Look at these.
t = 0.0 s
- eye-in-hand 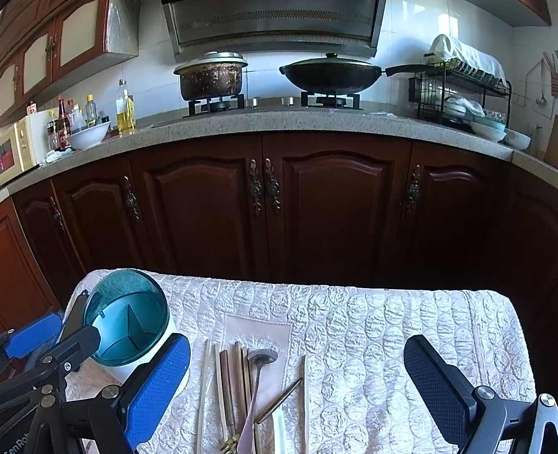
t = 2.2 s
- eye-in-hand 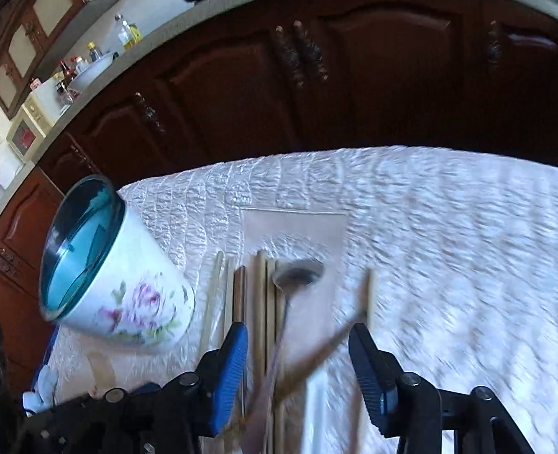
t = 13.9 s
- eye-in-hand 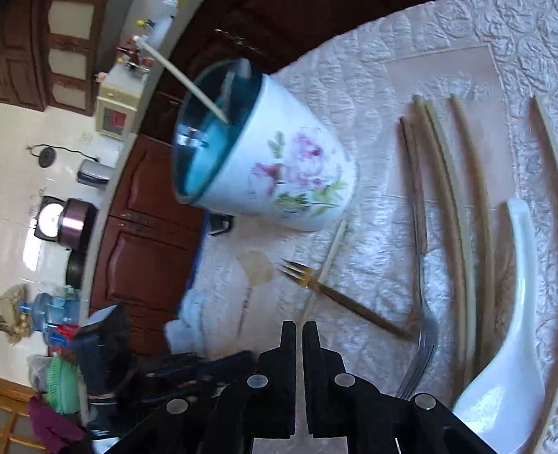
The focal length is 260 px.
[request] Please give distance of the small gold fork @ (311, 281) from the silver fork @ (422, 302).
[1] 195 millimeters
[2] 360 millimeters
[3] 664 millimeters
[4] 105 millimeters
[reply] [4] 105 millimeters
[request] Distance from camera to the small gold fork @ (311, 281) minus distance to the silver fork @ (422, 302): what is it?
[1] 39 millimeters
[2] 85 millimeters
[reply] [2] 85 millimeters
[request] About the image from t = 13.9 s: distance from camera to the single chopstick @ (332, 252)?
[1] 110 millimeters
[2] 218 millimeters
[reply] [2] 218 millimeters
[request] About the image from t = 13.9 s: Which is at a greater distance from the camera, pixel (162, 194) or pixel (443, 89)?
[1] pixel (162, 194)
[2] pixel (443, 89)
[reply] [1] pixel (162, 194)
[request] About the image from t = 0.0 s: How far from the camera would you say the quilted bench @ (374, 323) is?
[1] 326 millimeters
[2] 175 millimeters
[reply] [1] 326 millimeters
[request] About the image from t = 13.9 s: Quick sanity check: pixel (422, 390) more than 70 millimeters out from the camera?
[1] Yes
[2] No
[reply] [1] Yes
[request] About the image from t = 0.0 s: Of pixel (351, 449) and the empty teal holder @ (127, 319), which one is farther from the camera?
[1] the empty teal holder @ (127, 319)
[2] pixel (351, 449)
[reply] [1] the empty teal holder @ (127, 319)
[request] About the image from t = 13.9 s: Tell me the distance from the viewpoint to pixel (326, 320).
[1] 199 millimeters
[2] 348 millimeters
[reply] [1] 199 millimeters
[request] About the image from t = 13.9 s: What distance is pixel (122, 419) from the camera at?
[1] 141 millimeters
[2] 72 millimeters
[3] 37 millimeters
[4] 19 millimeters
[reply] [1] 141 millimeters
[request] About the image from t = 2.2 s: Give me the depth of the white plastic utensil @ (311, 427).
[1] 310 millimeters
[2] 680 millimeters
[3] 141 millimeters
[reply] [3] 141 millimeters
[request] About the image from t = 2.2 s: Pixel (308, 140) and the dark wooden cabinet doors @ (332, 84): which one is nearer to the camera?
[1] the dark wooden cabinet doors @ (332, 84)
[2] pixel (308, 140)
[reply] [1] the dark wooden cabinet doors @ (332, 84)
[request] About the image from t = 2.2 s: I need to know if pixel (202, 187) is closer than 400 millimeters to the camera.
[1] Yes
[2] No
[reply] [1] Yes
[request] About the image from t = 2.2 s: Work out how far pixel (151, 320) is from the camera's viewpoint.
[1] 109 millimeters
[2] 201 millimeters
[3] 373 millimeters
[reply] [2] 201 millimeters
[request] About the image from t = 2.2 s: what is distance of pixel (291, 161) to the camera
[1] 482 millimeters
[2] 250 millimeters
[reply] [2] 250 millimeters
